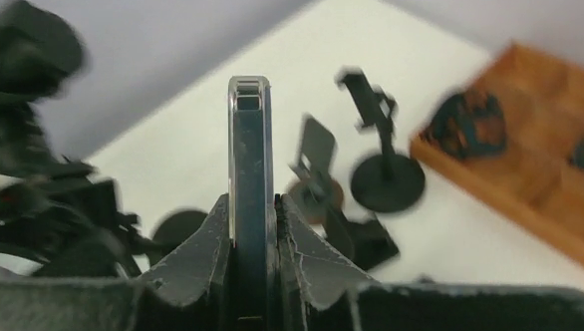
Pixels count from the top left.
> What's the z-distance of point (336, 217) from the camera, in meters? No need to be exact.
0.55
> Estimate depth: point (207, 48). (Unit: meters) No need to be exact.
0.92
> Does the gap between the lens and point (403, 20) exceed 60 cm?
yes
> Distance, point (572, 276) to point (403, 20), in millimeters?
547
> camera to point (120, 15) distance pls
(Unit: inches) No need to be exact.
30
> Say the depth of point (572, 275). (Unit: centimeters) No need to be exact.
56
